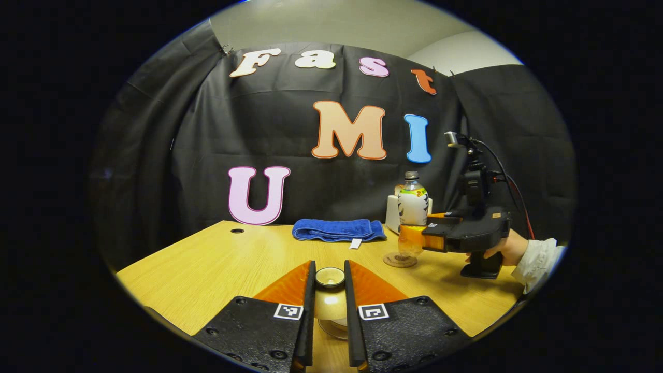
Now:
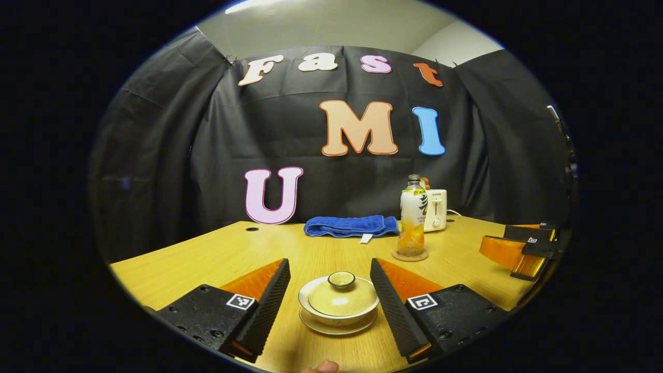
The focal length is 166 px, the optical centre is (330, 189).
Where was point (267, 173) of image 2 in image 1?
[252, 171]
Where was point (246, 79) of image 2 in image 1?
[239, 71]
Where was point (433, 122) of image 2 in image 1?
[422, 130]
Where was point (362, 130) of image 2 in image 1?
[354, 134]
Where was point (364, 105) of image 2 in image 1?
[358, 108]
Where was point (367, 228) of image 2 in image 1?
[355, 232]
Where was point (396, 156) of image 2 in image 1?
[384, 161]
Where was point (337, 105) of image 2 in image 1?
[331, 106]
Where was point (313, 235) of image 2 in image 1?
[302, 239]
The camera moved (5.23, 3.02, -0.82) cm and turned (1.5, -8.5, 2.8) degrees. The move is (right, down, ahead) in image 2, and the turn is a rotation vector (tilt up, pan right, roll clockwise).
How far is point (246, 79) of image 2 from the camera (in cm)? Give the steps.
In image 1: (239, 71)
Lens distortion: too large to triangulate
Depth ~ 77.1 cm
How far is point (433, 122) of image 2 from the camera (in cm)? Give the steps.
In image 1: (422, 130)
Lens distortion: too large to triangulate
Depth ~ 72.7 cm
